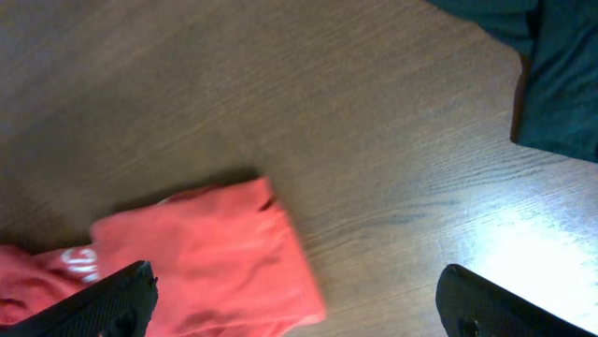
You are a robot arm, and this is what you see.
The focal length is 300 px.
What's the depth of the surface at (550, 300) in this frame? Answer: 29.6 centimeters.
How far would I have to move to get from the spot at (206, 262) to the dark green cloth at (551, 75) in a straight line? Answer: 38.1 centimeters.
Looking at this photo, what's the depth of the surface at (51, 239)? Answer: 38.6 centimeters.
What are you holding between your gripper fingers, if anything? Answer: Nothing between the fingers.
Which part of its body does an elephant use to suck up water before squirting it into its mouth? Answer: An elephant uses its trunk.
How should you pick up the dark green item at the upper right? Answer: Pinch an edge and lift gently.
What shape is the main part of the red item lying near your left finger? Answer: It is roughly rectangular, with uneven edges.
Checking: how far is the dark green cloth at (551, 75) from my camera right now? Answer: 25.1 centimeters.
